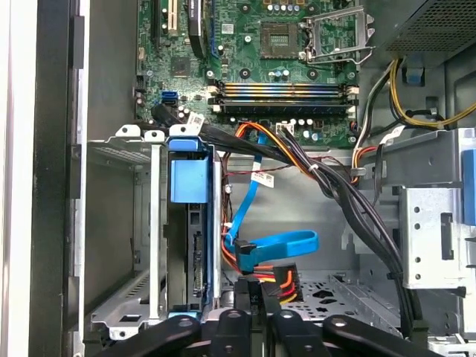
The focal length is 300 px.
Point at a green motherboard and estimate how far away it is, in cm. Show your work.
Position in the image: (253, 40)
Opposite edges: (137, 74), (356, 74)
Apparent span = 356 - 137 = 219 px
True span ≈ 24.2 cm
Distance from the camera = focal length * true span / apparent span = 300 * 24.2 / 219 = 33.2 cm
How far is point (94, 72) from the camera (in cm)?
20.8
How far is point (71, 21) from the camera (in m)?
0.170
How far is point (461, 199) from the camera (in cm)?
17.7
